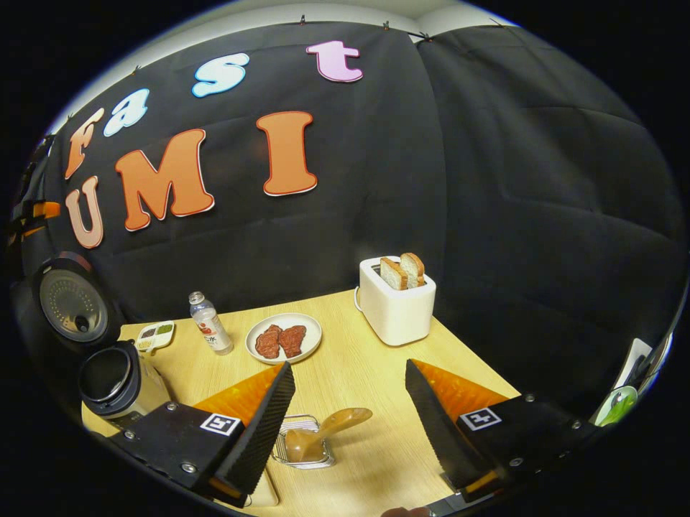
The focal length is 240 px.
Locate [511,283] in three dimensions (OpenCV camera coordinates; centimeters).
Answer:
(54.9, 9.1, 60.9)

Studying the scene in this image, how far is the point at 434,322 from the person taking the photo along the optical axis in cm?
55.5

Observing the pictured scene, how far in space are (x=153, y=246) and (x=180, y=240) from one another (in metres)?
0.12

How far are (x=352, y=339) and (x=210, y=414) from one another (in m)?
0.51

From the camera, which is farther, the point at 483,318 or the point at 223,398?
the point at 483,318

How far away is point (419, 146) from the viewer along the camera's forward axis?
0.72 metres

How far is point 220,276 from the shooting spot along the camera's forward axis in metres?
0.70

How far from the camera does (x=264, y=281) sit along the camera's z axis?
0.76 metres

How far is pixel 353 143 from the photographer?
66.5cm

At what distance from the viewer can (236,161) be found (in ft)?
1.93

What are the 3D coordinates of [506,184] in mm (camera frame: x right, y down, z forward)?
(510, -269, 561)

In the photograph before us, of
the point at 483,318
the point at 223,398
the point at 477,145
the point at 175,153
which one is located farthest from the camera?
the point at 483,318

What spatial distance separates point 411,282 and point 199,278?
2.235 ft

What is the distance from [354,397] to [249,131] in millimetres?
830

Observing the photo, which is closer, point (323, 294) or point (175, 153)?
point (175, 153)

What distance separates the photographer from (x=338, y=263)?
815 mm

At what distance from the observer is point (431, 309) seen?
47.6 centimetres

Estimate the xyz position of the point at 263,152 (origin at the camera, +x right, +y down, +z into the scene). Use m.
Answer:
(-0.247, -0.369, 0.603)

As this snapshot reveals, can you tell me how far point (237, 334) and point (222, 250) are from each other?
309mm

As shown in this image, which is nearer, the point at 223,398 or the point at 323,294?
the point at 223,398

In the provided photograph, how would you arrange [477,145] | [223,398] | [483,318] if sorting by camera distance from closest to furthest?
[223,398] → [477,145] → [483,318]

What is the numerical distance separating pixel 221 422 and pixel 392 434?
357mm

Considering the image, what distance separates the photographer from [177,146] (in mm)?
489
